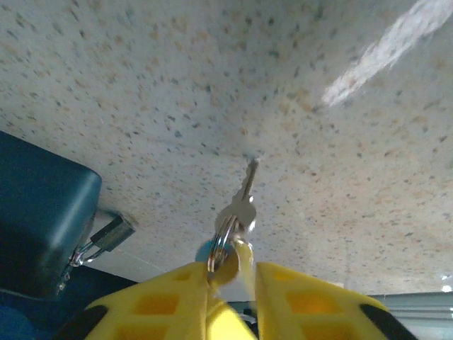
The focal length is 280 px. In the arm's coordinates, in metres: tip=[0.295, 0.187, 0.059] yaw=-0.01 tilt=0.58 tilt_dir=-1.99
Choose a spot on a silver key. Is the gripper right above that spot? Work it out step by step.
Silver key: at (244, 200)
Going straight down, the gripper lands at: (260, 158)
Gap right in the image ~ -0.002 m
Gap up in the image ~ 0.006 m, after correcting for the viewing angle (in raw pixels, the point is below the landing spot)
Image right, in the arm's axes = (cos(yaw), sin(yaw)) = (cos(-0.01), sin(-0.01)) = (1.000, -0.010)
Image up, in the arm's axes = (-sin(yaw), cos(yaw)) = (0.010, 1.000)
Move = gap right * image right + gap up * image up = -0.002 * (1.000, -0.010) + 0.006 * (0.010, 1.000) = (-0.002, 0.006) m
Goal = tip + move = (0.295, 0.187) + (-0.002, 0.006) = (0.293, 0.193) m
Distance to move = sqrt((-0.002)**2 + 0.006**2) = 0.006 m
Lined up (within 0.02 m)? 0.006 < 0.02, so yes
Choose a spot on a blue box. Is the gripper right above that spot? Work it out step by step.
Blue box: at (42, 205)
Going straight down, the gripper lands at: (260, 158)
Gap right in the image ~ -0.112 m
Gap up in the image ~ -0.036 m
Image right, in the arm's axes = (cos(yaw), sin(yaw)) = (cos(-0.01), sin(-0.01)) = (1.000, -0.010)
Image up, in the arm's axes = (-sin(yaw), cos(yaw)) = (0.010, 1.000)
Move = gap right * image right + gap up * image up = -0.112 * (1.000, -0.010) + (-0.036) * (0.010, 1.000) = (-0.112, -0.035) m
Goal = tip + move = (0.295, 0.187) + (-0.112, -0.035) = (0.183, 0.152) m
Distance to move = sqrt((-0.112)**2 + (-0.035)**2) = 0.117 m
Lined up (within 0.02 m)? 0.117 >= 0.02, so no
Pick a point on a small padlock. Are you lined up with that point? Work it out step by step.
Small padlock: at (110, 234)
Going straight down, the gripper lands at: (260, 158)
Gap right in the image ~ -0.109 m
Gap up in the image ~ -0.111 m
Image right, in the arm's axes = (cos(yaw), sin(yaw)) = (cos(-0.01), sin(-0.01)) = (1.000, -0.010)
Image up, in the arm's axes = (-sin(yaw), cos(yaw)) = (0.010, 1.000)
Move = gap right * image right + gap up * image up = -0.109 * (1.000, -0.010) + (-0.111) * (0.010, 1.000) = (-0.110, -0.110) m
Goal = tip + move = (0.295, 0.187) + (-0.110, -0.110) = (0.185, 0.077) m
Distance to move = sqrt((-0.110)**2 + (-0.110)**2) = 0.156 m
Lined up (within 0.02 m)? 0.156 >= 0.02, so no
